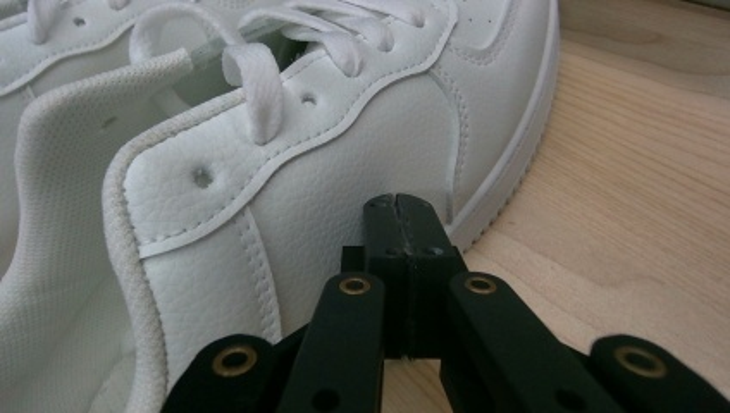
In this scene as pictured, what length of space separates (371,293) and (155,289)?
0.150ft

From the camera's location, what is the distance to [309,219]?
92 mm

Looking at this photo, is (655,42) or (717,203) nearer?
(717,203)

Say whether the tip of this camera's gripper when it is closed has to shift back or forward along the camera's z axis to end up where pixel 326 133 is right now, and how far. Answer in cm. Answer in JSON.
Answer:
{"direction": "back", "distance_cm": 2.0}

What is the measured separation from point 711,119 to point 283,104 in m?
0.16

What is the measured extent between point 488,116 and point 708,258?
89mm

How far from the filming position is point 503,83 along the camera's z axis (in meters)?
0.13

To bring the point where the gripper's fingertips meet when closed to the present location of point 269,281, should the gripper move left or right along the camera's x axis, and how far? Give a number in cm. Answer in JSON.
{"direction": "left", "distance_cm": 3.1}

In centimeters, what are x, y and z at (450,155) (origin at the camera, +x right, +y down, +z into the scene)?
(2.9, -1.7, 12.4)

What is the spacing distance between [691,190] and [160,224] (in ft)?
0.57

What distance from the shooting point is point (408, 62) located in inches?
4.36

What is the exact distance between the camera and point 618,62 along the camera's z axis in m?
0.16

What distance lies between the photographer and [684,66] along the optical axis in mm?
155

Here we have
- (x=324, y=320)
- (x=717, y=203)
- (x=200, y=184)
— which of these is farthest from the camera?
(x=717, y=203)

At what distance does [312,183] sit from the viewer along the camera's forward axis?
0.09 meters

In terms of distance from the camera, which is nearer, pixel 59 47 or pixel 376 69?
pixel 376 69

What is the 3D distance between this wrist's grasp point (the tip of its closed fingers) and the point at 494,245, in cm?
5.8

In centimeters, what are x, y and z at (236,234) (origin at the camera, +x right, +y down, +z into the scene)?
(-2.8, 0.6, 8.3)

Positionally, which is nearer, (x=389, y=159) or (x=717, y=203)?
(x=389, y=159)

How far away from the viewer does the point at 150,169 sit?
79 mm

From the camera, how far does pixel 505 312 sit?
2.50 inches

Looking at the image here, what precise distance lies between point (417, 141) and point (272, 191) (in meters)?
0.05

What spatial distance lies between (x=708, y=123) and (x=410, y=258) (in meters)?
0.15

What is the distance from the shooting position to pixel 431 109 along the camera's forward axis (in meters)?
0.12

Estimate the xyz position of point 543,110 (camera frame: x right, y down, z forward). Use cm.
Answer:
(7.4, -3.9, 15.4)

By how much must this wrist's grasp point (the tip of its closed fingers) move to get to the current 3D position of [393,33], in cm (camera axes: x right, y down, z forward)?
(0.0, -6.1, 0.5)

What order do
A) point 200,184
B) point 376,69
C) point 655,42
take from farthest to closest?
point 655,42
point 376,69
point 200,184
